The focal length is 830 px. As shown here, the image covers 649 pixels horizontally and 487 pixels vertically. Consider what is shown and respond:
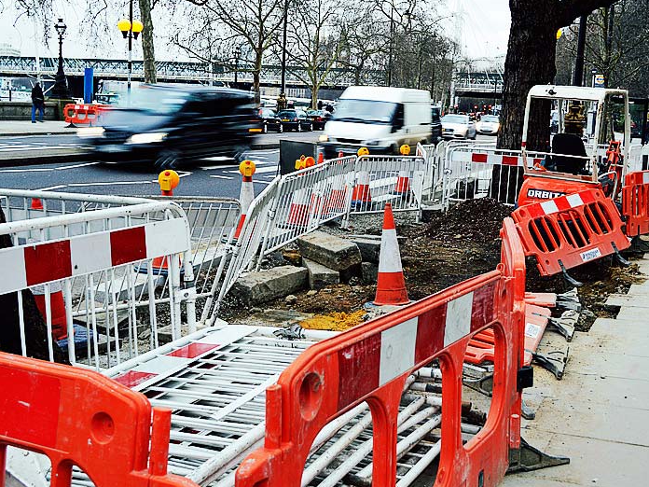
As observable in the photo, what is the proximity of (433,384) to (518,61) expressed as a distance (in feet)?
39.4

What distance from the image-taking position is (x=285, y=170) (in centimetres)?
1560

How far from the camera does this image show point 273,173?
880 inches

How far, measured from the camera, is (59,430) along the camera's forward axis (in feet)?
6.81

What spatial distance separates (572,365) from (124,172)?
15.6 m

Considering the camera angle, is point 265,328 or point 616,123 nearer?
point 265,328

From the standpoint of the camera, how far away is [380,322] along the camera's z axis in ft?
9.29

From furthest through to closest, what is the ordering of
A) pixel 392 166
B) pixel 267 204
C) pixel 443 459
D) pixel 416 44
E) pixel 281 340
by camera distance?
pixel 416 44 > pixel 392 166 > pixel 267 204 > pixel 281 340 > pixel 443 459

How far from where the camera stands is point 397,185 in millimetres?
14209

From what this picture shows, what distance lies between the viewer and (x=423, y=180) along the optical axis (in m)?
14.6

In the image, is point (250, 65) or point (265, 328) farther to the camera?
point (250, 65)

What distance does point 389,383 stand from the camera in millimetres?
2954

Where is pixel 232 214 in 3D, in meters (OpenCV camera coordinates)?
(-1.00, -0.32, 9.06)

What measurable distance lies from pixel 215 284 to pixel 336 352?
4.78 m

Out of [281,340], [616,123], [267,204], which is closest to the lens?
[281,340]

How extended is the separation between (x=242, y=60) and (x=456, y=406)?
6698 cm

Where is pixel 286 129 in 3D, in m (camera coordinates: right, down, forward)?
(-2.49, -7.54, 55.13)

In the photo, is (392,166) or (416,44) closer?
(392,166)

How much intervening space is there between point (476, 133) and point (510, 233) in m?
45.2

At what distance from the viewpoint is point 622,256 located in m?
11.3

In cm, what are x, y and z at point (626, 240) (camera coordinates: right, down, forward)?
(382, -4, 1055)

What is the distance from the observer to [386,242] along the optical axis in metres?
8.00

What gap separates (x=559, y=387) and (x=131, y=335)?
302cm
